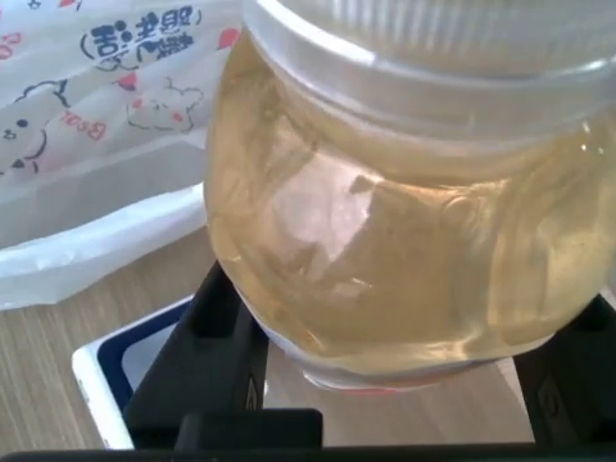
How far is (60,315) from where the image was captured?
1.075 feet

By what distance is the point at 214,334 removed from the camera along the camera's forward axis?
8.6 centimetres

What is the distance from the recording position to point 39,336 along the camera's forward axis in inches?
12.43

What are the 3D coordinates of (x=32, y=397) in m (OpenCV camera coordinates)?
(-0.186, 0.113, 0.299)

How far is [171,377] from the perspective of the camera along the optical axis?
0.255 feet

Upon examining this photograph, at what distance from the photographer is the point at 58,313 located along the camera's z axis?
32.7cm

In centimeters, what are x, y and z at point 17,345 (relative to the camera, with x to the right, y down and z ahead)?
(-20.2, 8.0, 30.9)

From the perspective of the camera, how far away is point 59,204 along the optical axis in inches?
13.26

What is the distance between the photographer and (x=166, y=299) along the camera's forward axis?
1.166ft

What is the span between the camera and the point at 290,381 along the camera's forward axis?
36.8 centimetres

